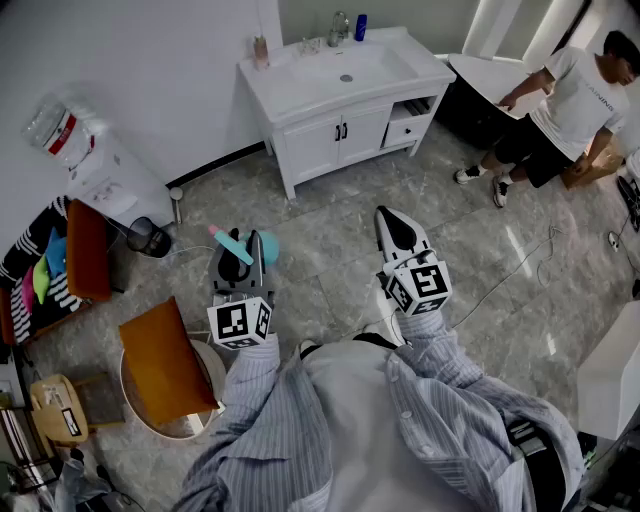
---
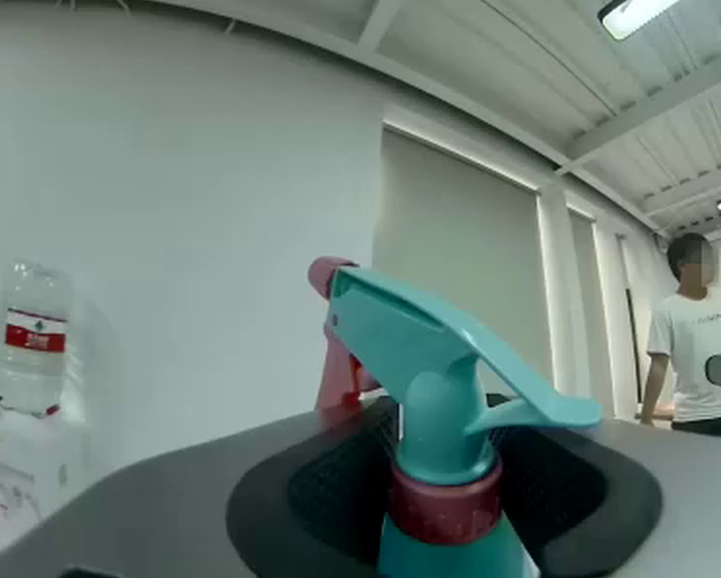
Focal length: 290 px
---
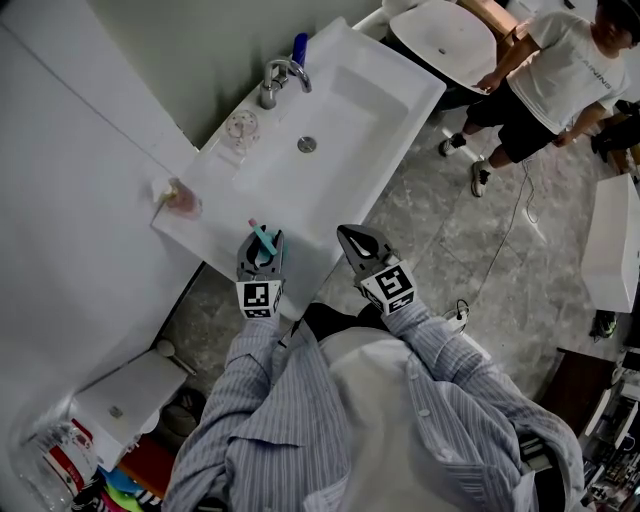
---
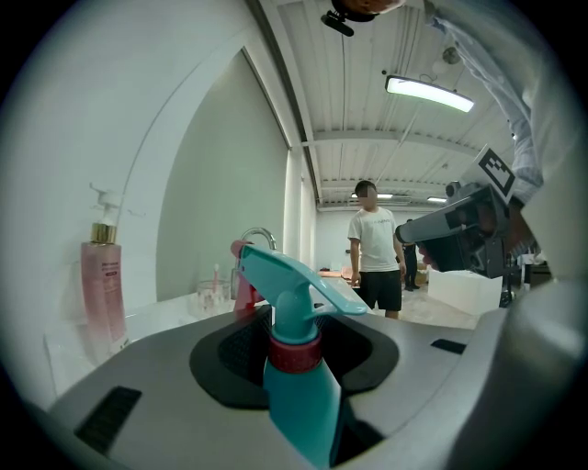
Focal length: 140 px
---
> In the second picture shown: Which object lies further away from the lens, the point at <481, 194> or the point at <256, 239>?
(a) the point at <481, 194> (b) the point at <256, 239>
a
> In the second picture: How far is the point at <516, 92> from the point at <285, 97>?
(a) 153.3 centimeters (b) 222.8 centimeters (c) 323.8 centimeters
a
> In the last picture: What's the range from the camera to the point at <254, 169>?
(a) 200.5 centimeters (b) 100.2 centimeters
b
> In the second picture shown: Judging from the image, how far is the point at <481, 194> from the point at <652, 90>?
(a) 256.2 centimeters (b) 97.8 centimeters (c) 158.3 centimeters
c
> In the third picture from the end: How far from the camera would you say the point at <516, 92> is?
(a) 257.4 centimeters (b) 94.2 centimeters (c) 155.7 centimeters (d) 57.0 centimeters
c
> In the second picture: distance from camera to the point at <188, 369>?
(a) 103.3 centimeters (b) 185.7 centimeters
a
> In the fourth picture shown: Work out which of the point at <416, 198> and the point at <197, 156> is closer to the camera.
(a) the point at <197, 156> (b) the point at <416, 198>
a
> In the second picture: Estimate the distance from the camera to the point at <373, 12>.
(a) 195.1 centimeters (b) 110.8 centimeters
b
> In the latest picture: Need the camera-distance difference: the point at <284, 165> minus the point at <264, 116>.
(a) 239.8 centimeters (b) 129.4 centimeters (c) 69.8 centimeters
c
